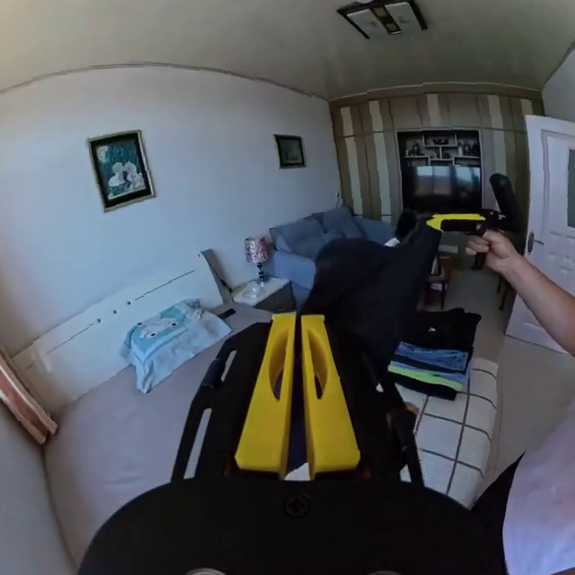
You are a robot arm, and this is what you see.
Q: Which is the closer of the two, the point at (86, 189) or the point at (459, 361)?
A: The point at (459, 361)
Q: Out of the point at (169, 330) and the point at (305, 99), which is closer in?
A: The point at (169, 330)
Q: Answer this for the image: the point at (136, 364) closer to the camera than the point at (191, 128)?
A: Yes
